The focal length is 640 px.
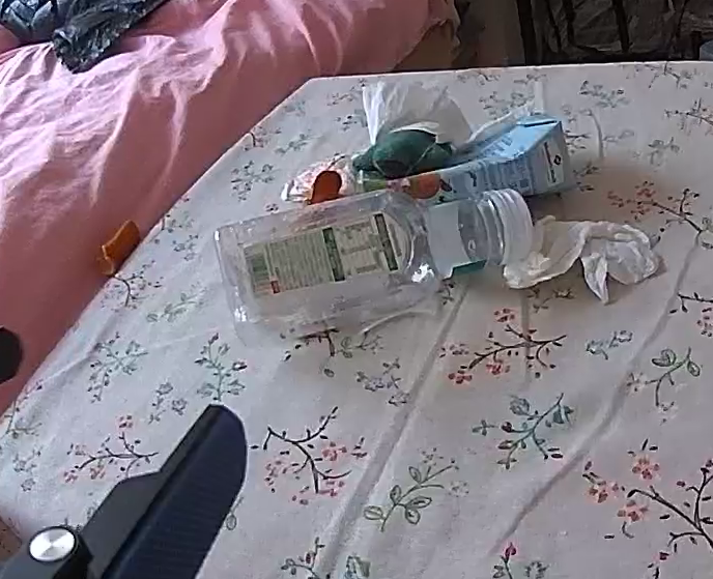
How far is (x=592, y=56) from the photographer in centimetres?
146.6

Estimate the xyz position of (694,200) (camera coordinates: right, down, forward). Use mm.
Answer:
(205, -53, 347)

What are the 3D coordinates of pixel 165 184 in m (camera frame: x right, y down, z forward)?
(-0.169, -0.087, 0.534)

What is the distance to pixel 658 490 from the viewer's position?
8.74 inches

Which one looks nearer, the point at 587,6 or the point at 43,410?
the point at 43,410

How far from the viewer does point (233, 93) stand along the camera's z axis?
0.618m

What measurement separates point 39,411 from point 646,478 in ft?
1.128

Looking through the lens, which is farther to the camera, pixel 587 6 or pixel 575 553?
pixel 587 6

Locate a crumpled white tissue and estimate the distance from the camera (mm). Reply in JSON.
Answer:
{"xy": [589, 255], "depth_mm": 322}

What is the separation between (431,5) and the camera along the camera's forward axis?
855mm

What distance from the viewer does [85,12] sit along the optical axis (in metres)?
0.985

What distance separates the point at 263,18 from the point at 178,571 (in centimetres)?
75.4

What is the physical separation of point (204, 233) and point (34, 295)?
0.464 feet

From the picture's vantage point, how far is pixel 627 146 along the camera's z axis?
0.411 metres

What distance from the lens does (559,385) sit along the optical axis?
27.9cm

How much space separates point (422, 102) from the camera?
424mm

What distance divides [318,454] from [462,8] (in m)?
1.163

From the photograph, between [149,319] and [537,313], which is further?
[149,319]
